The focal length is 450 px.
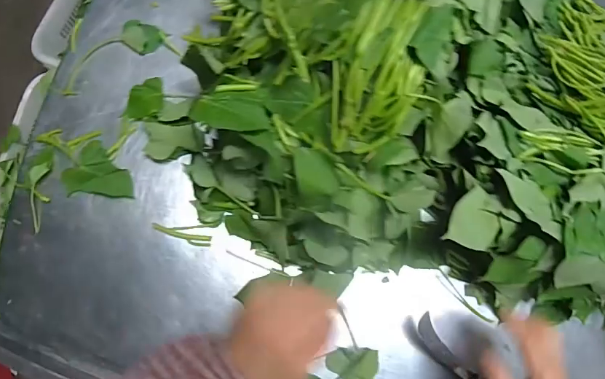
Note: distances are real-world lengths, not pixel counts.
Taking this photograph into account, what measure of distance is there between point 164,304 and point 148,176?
14.4 centimetres

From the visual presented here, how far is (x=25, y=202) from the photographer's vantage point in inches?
18.99

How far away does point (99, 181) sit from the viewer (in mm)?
480

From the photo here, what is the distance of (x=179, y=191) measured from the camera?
1.617 ft

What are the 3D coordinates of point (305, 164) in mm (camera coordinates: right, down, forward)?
(2, -21, 381)

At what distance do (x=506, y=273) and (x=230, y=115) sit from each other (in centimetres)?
30.7

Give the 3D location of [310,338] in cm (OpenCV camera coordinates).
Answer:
(0.5, 12.2, 35.7)

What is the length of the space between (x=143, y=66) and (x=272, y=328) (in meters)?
0.362

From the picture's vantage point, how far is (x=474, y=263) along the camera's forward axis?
19.77 inches

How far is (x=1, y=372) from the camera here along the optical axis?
1.065 m

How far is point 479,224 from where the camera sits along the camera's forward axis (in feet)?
1.268

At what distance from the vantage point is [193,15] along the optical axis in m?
0.526

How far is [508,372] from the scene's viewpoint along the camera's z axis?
355 mm

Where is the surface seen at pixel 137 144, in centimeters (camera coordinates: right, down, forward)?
(-19.2, -5.5, 49.4)

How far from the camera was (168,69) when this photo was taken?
0.517 m

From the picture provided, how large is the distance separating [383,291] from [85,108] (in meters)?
0.422
